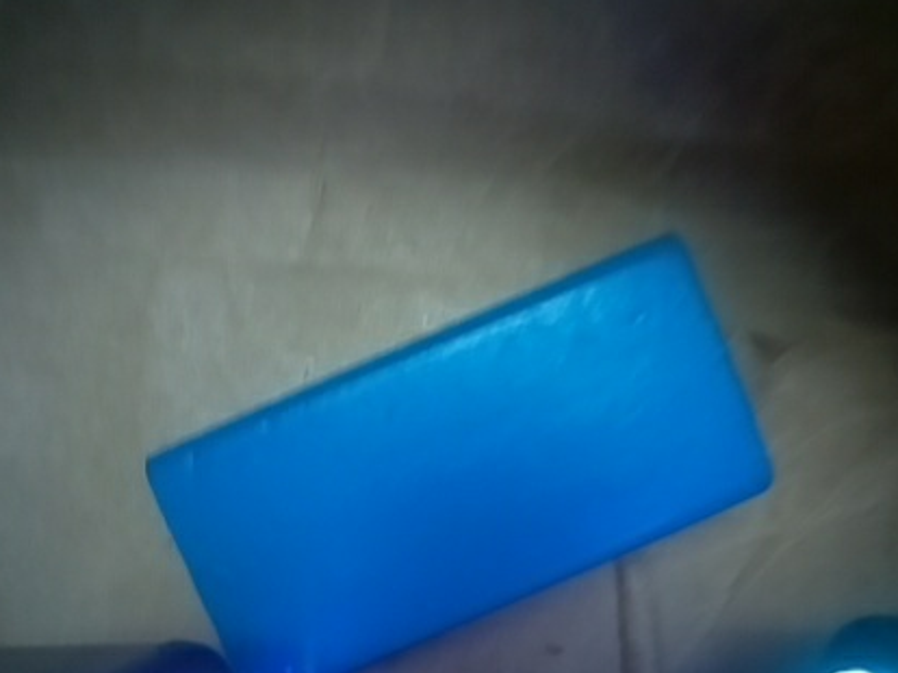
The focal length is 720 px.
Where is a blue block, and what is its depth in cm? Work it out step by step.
Location: (523, 446)
Edges: (198, 585), (729, 358)
Span in the image = sqrt((729 - 198)**2 + (585 - 358)**2) = 577 px
True span ~ 6.1 cm
Distance from the camera = focal length * true span / span in the image = 720 * 6.1 / 577 = 7.6 cm
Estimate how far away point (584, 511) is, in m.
0.075
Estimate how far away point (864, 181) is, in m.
0.092
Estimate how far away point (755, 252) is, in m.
0.095
